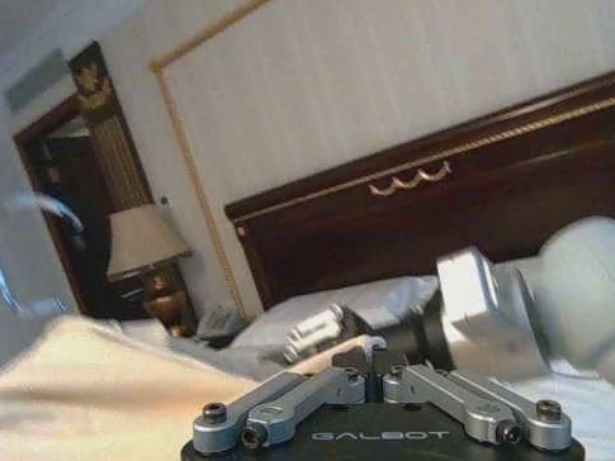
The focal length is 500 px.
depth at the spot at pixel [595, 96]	153.7 cm
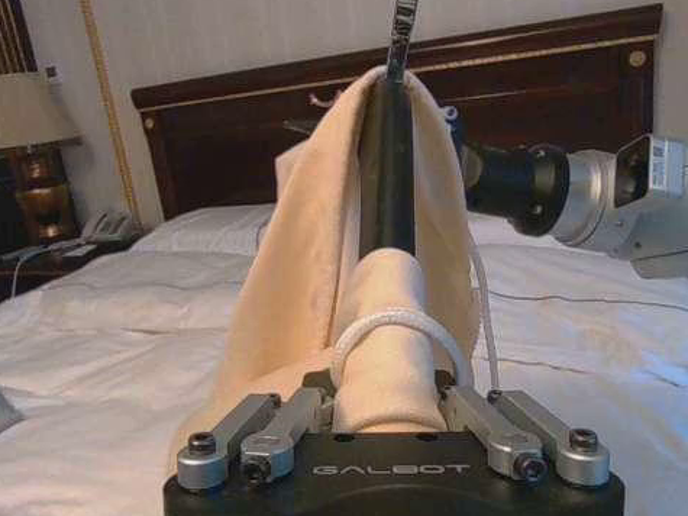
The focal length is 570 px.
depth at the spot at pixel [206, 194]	242.9 cm
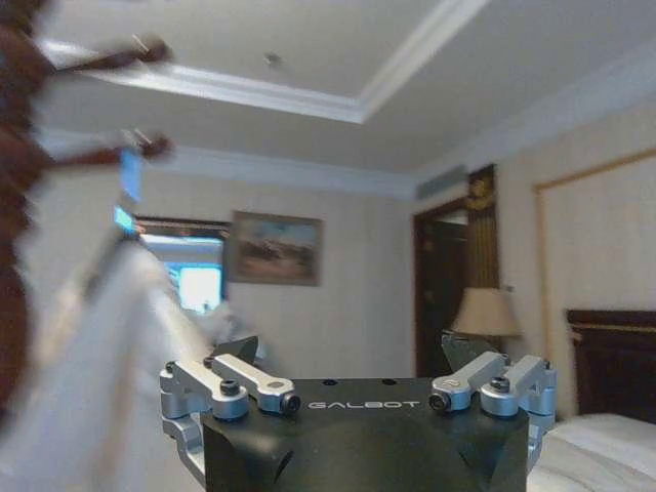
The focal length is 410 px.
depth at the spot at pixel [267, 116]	281.1 cm
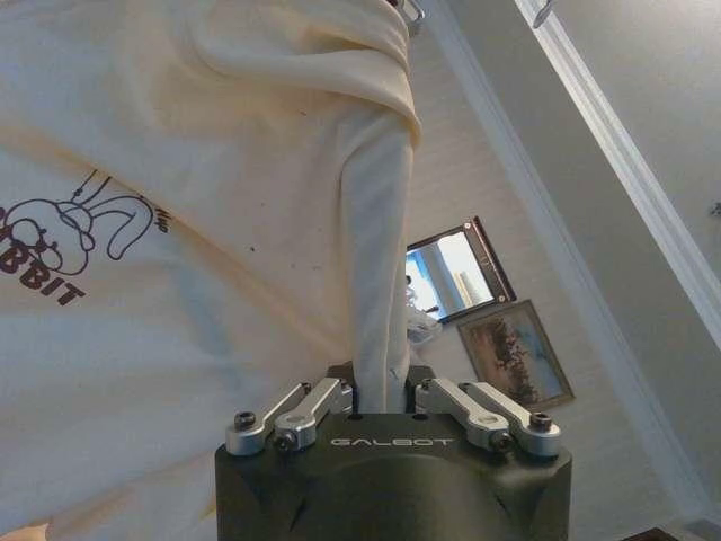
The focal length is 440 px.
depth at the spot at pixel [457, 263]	358.6 cm
